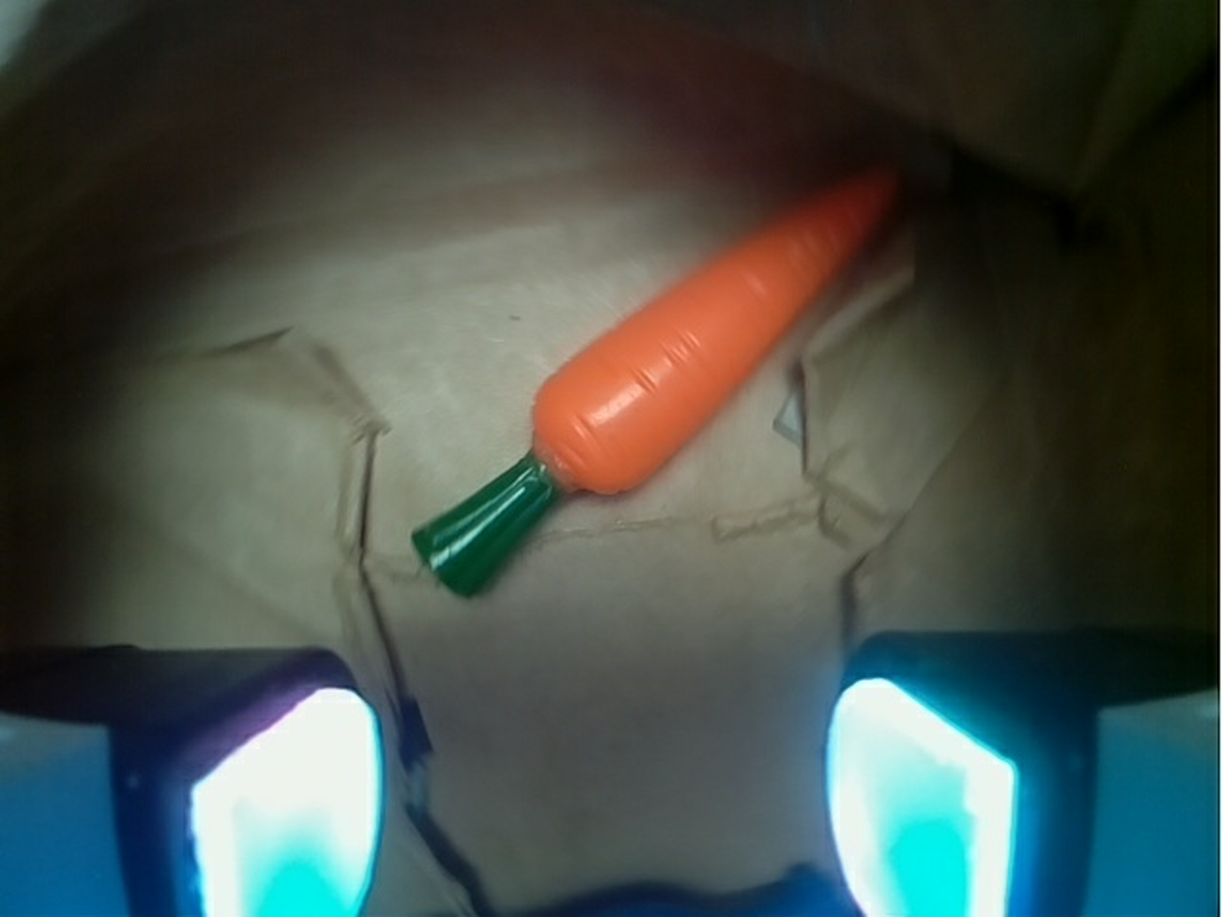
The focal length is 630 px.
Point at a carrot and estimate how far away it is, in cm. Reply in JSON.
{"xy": [638, 392], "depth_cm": 12.3}
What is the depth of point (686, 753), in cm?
14.1
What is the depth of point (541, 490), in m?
0.132
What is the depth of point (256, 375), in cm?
13.5
